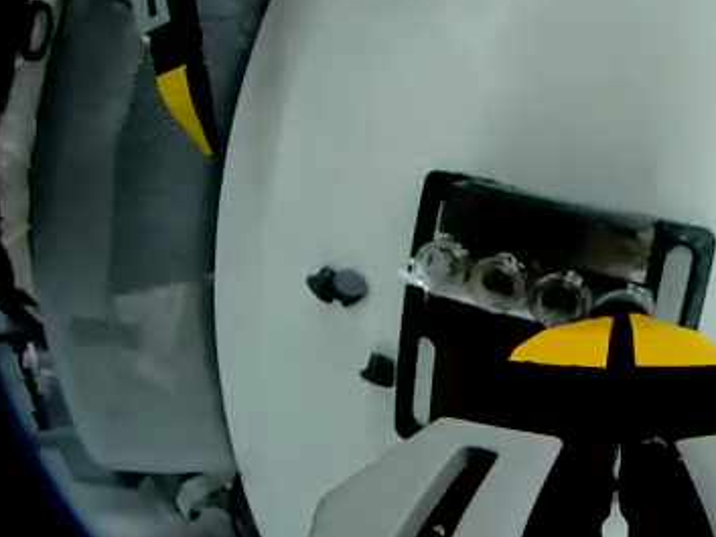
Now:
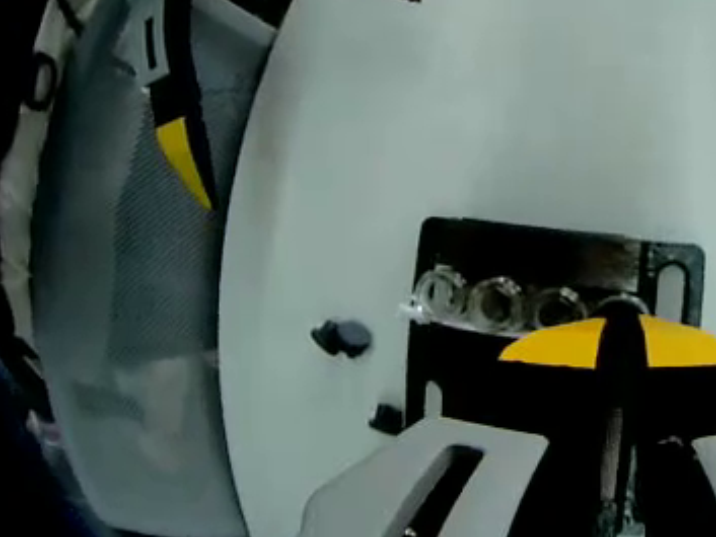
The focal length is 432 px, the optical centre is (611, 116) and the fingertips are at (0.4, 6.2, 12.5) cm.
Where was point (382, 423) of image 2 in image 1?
[375, 374]
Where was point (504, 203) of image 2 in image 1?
[511, 163]
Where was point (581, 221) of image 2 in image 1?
[590, 194]
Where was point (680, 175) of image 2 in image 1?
[698, 154]
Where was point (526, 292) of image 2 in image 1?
[529, 269]
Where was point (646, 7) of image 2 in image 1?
out of view
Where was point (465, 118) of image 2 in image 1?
[476, 70]
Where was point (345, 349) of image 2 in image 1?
[340, 298]
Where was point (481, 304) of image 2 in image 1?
[483, 280]
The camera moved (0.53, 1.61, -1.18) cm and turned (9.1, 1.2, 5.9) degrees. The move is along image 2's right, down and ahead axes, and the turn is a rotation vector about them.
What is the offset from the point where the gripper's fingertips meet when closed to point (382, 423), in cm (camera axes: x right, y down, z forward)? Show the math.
In image 1: (375, 374)
Lens distortion: too large to triangulate
Depth ≈ 15.4 cm
Right of the camera ≈ -11.6 cm
Down from the camera ≈ 15.5 cm
From the fingertips = (right, down, depth) − fingertips = (-11.6, 15.5, 15.4) − (0.4, 6.2, 12.5) = (-12.0, 9.3, 2.9) cm
Would the fingertips close on that exact spot? no
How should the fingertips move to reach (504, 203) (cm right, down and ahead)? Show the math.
In image 1: (511, 163)
Lens distortion: small
Corrected for the turn = (511, 163) rotated by (-9.1, -1.2, -5.9) degrees = (507, 246)
Parallax in y = 246 − 203 = 43 px
Pixels from centre = 246 − 116 = 130 px
Depth = (focal length × move down − pixels from centre × move ahead) / parallax = (432 × 1.61 − 130 × (-1.18)) / 43 = (695.52 − (-153.4)) / 43 = 848.92 / 43 = 19.7 cm
Right of the camera ≈ -5.1 cm
Down from the camera ≈ 4.1 cm
From the fingertips = (right, down, depth) − fingertips = (-5.1, 4.1, 19.7) − (0.4, 6.2, 12.5) = (-5.5, -2.1, 7.2) cm
Would the fingertips close on that exact spot? no
